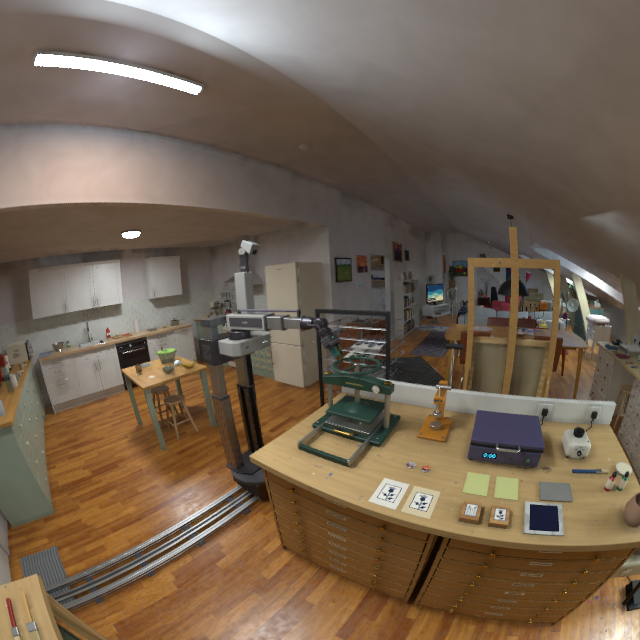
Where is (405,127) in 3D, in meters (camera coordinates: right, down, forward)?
(0.686, -1.544, 1.750)

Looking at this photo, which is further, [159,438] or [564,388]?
[564,388]

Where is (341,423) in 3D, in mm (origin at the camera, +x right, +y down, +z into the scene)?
(111, 536, 1350)

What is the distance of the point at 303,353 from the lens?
391.0cm

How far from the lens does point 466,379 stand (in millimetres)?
1665

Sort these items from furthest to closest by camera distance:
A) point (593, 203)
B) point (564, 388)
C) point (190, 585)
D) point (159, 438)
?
point (564, 388)
point (159, 438)
point (593, 203)
point (190, 585)

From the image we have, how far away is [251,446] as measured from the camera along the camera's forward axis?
2.061 m

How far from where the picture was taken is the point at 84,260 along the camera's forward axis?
350.5cm

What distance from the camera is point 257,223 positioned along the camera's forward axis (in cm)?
385.1

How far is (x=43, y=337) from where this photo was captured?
114.86 inches

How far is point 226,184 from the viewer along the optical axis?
2.465 m

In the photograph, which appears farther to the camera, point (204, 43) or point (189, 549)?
point (189, 549)

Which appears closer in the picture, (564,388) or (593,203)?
(593,203)

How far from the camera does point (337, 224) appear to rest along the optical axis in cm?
423.4

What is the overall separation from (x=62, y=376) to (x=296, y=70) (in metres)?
4.855

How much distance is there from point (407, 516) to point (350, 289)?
13.486 ft

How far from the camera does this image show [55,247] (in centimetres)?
256.6

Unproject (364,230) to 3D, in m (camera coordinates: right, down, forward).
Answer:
(0.857, -1.723, 5.044)

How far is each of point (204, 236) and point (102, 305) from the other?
2196 mm

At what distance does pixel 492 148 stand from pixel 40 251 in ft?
18.084

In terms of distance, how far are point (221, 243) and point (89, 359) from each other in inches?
140.06

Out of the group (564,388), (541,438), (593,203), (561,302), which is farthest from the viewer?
(561,302)

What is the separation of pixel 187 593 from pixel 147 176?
3015 mm
